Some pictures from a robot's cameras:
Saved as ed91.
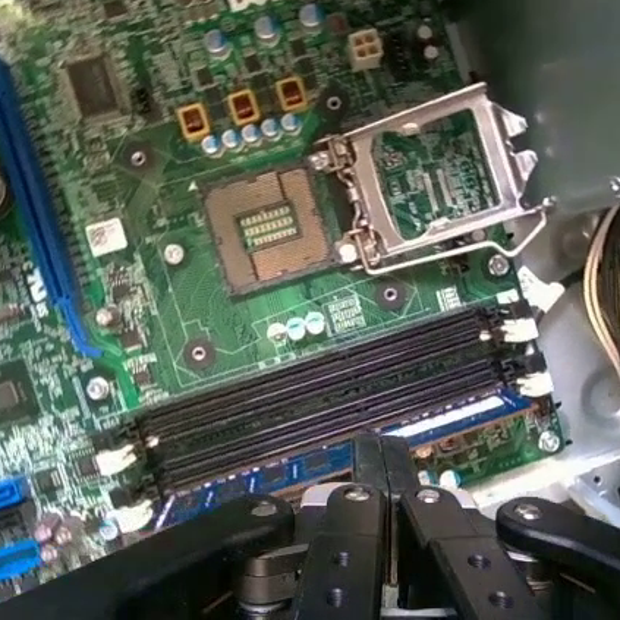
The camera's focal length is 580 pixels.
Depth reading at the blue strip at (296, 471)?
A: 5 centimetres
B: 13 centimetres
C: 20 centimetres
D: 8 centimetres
C: 20 centimetres

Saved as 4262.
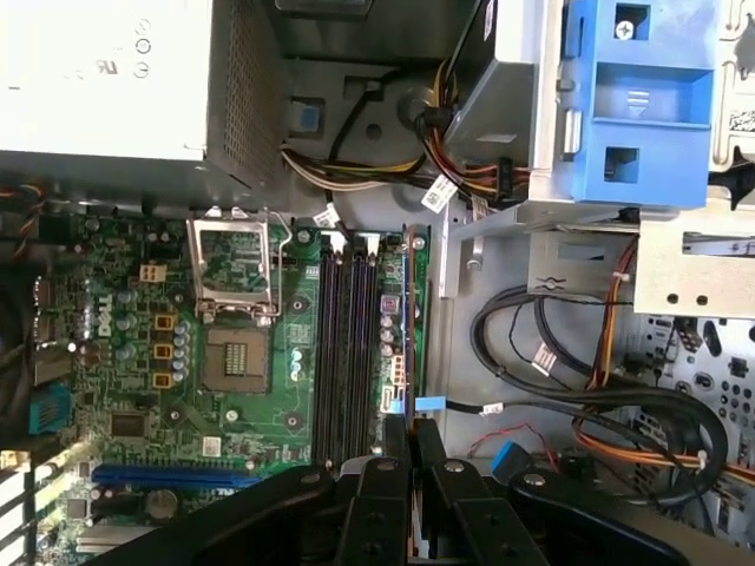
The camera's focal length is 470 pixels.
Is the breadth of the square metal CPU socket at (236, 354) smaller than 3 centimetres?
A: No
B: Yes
A: No

